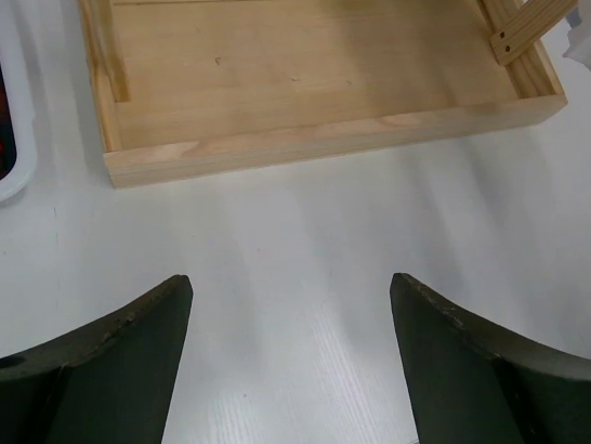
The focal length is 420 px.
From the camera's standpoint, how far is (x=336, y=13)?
22.10 inches

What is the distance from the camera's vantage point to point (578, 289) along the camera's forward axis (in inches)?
20.78

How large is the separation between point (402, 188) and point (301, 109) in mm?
152

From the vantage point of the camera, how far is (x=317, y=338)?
42.2 cm

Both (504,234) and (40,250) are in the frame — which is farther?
(504,234)

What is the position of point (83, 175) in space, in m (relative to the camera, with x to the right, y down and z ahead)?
(-0.210, -0.045, 0.415)

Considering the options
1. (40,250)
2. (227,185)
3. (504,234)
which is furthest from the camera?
(504,234)

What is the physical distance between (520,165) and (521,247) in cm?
11.8

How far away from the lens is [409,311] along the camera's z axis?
0.13m

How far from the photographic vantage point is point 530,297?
1.659 ft

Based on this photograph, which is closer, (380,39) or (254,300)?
(254,300)

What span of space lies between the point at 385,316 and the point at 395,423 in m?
0.11

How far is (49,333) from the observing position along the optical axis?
1.194ft

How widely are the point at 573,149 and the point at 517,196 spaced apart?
0.14 m

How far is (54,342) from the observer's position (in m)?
0.09

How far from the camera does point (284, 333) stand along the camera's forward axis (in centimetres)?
41.5

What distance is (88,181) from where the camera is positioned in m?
0.41

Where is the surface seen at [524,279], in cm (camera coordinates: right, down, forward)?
(27.7, 7.0, 51.0)

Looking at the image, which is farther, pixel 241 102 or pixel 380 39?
pixel 380 39

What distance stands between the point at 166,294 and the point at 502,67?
0.64 metres

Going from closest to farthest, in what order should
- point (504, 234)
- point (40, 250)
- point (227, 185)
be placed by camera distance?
point (40, 250) < point (227, 185) < point (504, 234)

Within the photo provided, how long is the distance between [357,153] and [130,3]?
0.31m

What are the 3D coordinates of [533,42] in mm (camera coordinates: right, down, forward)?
(315, -238, 566)
